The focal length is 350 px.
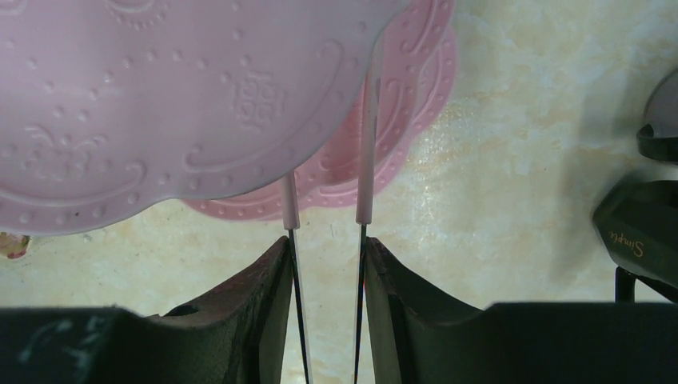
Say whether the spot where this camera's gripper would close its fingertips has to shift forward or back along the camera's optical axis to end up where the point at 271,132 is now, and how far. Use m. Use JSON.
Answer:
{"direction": "back", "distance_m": 0.075}

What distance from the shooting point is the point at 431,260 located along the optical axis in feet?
1.006

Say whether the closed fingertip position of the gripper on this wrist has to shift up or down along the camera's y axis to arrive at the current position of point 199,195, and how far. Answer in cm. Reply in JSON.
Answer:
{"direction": "up", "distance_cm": 2.0}

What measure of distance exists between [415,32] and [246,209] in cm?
19.3

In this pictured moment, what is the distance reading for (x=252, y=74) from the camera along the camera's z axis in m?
0.076

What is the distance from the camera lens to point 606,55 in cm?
26.2

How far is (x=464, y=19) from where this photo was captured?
260 millimetres

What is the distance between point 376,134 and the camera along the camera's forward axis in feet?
0.542

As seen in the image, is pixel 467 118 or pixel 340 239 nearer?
pixel 467 118

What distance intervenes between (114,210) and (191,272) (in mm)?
267

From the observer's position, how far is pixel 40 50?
0.077 m

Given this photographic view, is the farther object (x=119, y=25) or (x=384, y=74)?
(x=384, y=74)

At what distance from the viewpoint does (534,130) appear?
277 millimetres

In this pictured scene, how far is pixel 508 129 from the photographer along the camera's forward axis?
0.278 metres

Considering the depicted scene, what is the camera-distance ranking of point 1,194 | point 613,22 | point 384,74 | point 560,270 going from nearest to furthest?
point 1,194
point 384,74
point 613,22
point 560,270

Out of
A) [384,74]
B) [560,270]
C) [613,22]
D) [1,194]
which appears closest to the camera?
[1,194]

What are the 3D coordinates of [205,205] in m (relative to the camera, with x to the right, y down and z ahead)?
(-0.115, 0.009, 0.297)

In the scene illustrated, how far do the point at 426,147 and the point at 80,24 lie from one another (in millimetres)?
244

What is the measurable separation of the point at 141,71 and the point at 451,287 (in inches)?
11.75

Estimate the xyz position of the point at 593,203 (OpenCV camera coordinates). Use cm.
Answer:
(21.5, 0.8, 28.9)

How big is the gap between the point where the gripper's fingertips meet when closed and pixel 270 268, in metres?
0.049

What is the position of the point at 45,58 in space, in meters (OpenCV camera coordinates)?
(-0.066, -0.031, 0.077)

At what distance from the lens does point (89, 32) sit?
0.076 metres

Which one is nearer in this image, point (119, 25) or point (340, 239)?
point (119, 25)

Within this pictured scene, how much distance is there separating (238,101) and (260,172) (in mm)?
17

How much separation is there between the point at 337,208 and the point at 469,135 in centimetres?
12.4

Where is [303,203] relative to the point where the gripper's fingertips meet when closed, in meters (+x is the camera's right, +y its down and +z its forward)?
(-0.025, -0.013, 0.136)
